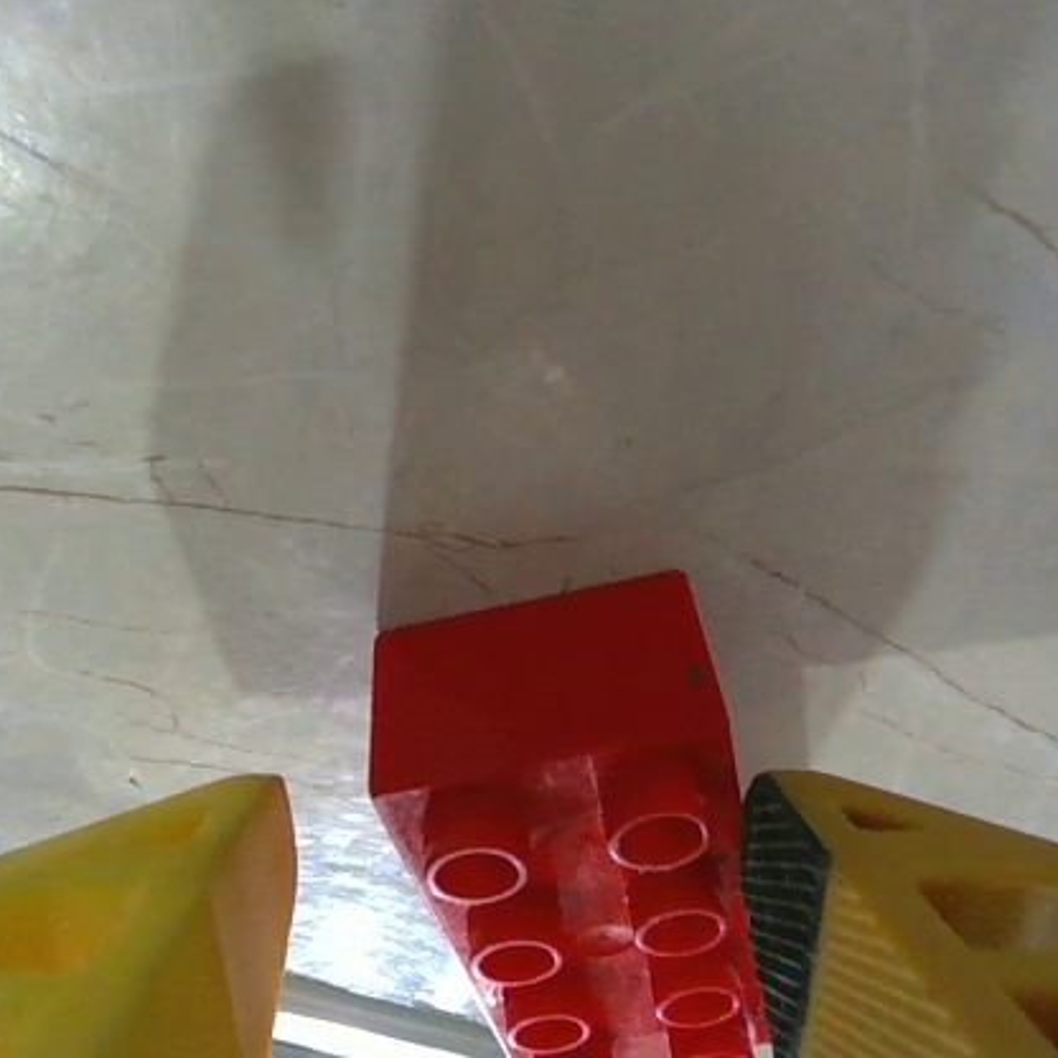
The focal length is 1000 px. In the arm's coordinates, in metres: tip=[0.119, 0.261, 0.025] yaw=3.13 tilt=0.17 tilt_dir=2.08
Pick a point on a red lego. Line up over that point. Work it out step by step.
Red lego: at (553, 771)
Spot straight below the gripper: (520, 828)
Error right in the image ~ 0.003 m
Error up in the image ~ 0.009 m
Image right, in the arm's axes = (cos(yaw), sin(yaw)) = (cos(3.13), sin(3.13)) = (-1.000, 0.012)
Image up, in the arm's axes = (-sin(yaw), cos(yaw)) = (-0.012, -1.000)
Move = error right * image right + error up * image up = 0.003 * (-1.000, 0.012) + 0.009 * (-0.012, -1.000) = (-0.003, -0.009) m
New position = tip + move = (0.119, 0.261) + (-0.003, -0.009) = (0.116, 0.252) m
Distance to move = sqrt((-0.003)**2 + (-0.009)**2) = 0.009 m
Already lined up (within 0.02 m)? 0.009 < 0.02, so yes
